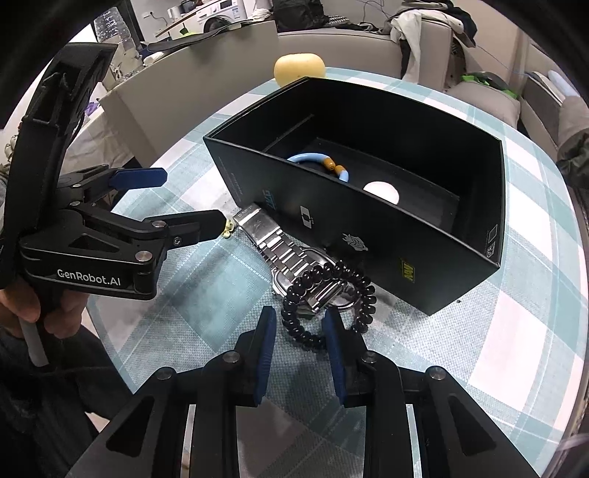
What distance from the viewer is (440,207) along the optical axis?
159 millimetres

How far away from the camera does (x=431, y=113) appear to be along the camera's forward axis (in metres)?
0.12

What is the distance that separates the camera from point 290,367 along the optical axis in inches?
4.80

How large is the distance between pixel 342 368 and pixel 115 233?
0.12 m

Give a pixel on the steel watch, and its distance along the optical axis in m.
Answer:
[291,257], 0.136 m

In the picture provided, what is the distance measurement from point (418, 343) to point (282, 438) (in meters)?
0.10

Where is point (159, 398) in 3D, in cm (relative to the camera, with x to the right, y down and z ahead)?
(-4.3, 4.3, 4.8)

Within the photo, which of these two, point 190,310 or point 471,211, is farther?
point 190,310

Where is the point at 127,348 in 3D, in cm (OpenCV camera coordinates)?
(-14.4, 7.8, 13.4)

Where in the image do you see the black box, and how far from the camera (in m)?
(368, 235), 0.104 m

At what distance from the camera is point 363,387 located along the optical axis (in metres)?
0.06

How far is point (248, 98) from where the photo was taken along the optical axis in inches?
12.07

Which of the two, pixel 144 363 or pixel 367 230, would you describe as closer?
pixel 367 230

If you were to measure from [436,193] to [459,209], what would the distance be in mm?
25

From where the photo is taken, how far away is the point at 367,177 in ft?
0.60

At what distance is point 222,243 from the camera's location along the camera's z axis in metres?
0.17

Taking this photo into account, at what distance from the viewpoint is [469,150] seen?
0.12 metres

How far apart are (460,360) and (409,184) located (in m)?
0.14

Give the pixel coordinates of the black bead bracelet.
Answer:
[328, 300]
